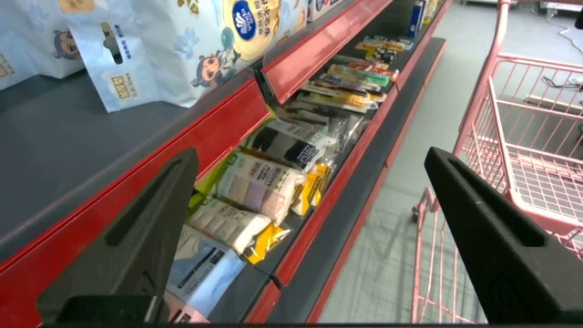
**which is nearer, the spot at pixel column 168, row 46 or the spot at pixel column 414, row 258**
The spot at pixel column 168, row 46

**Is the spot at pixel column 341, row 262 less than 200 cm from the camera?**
Yes

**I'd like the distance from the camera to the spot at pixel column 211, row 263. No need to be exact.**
55 cm

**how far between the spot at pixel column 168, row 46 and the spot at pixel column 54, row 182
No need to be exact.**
12 cm

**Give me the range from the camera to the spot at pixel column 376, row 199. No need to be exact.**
132 cm

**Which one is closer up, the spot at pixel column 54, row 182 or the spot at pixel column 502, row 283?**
The spot at pixel column 502, row 283

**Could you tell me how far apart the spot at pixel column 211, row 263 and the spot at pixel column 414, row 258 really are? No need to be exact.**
84 cm

